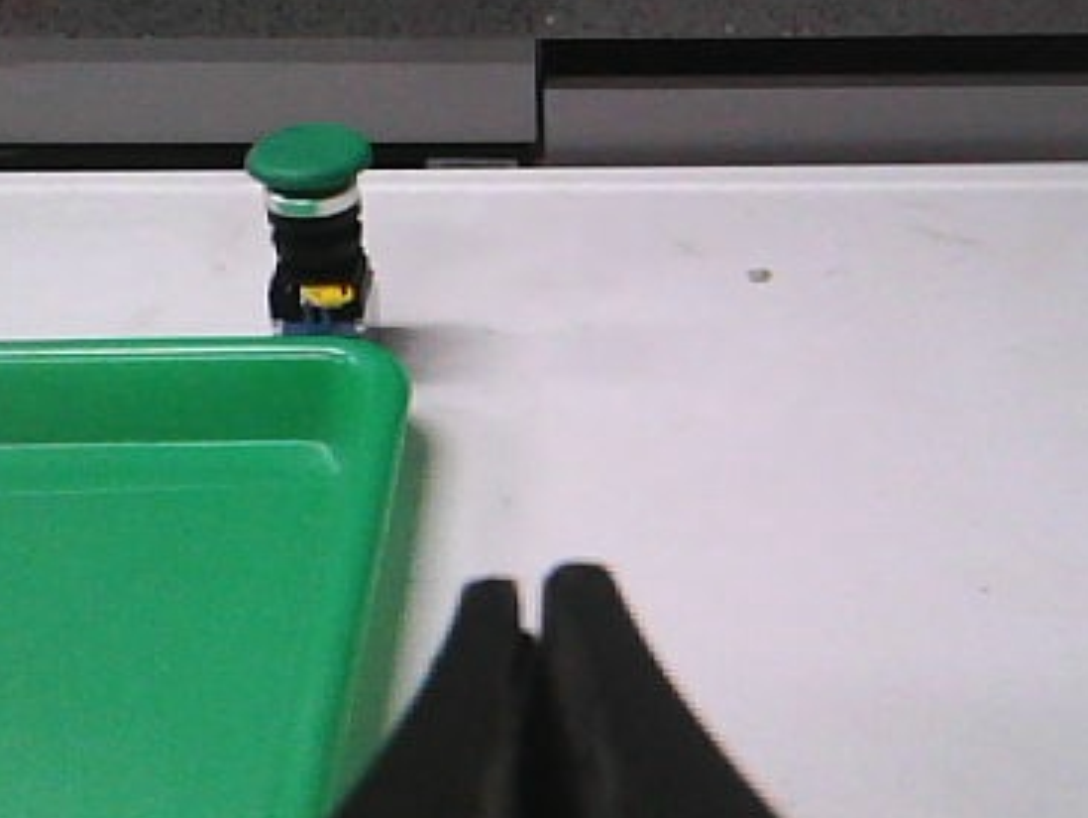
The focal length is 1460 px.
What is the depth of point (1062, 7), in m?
0.55
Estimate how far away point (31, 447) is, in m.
0.45
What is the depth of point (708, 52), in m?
0.60
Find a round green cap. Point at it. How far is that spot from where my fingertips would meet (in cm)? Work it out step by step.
Where the fingertips would meet: at (562, 685), depth ≈ 11.7 cm
Round green cap: at (307, 162), depth ≈ 43.7 cm
Ahead = object depth - fingertip depth = 43.7 - 11.7 = 32.0 cm
Right of the fingertips ≈ -6.8 cm
Down from the fingertips ≈ -6.8 cm
Distance = √(ahead² + right² + down²) = √(32.0² + (-6.8)² + (-6.8)²) = 33.4 cm
